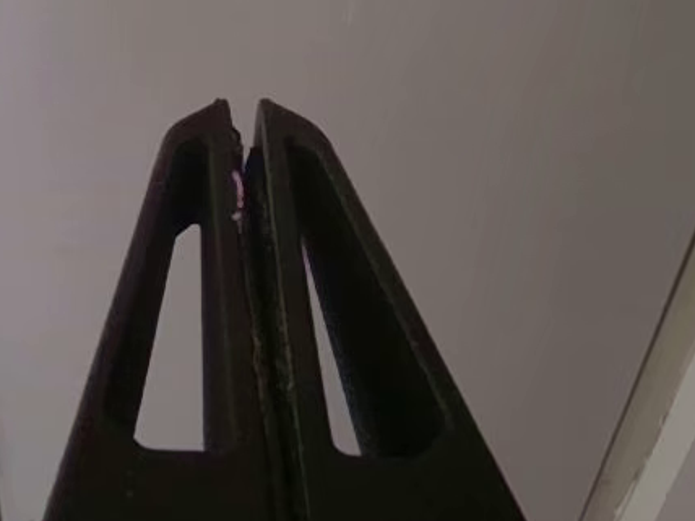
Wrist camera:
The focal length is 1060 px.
Work out how far pixel (51, 185) is from the camera's viewpoint. Give it in cm. Use a full sentence. The distance between the lens and pixel (51, 185) is 69.5 cm.
Give me the range from the camera to pixel (281, 2). Give it in cm. Use a full sentence. Judging by eye, pixel (281, 2) is 61.9 cm from the camera.
Is the distance from the camera to pixel (17, 312) greater than the distance to pixel (470, 28)? (Y/N) Y
